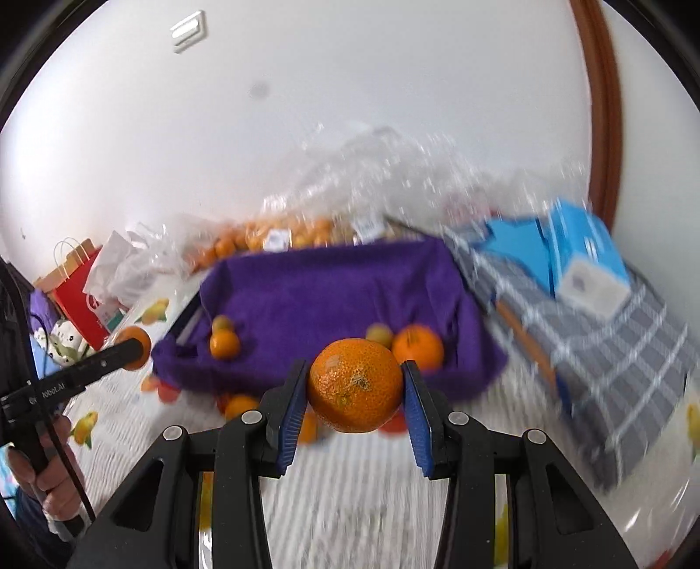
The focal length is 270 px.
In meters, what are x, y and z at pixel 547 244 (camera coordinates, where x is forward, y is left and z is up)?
(0.289, -0.256, 0.071)

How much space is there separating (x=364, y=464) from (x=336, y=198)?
0.395 metres

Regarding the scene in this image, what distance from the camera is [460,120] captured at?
1.208 feet

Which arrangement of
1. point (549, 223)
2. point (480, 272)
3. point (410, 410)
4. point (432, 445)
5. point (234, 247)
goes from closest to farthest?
point (432, 445)
point (410, 410)
point (480, 272)
point (549, 223)
point (234, 247)

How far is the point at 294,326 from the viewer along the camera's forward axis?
0.956 feet

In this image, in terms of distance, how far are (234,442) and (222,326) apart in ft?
0.801

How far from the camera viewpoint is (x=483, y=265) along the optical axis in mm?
248

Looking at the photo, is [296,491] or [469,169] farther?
[469,169]

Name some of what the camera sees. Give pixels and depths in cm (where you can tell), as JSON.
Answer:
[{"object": "folded checked cloth", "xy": [612, 350]}, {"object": "tray", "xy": [333, 289], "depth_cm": 33.3}, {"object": "red paper bag", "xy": [83, 289]}, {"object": "blue tissue box", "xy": [586, 258]}]

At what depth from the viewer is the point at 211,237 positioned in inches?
17.06

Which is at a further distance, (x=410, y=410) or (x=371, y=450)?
(x=371, y=450)

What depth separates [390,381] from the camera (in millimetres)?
101

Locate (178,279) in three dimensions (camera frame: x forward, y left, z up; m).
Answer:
(0.437, 0.338, 0.035)

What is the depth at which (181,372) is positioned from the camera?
224mm

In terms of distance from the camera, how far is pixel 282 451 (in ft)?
0.221

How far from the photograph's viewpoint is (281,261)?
0.371 meters

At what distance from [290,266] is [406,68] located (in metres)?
0.388

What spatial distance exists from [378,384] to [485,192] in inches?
16.09
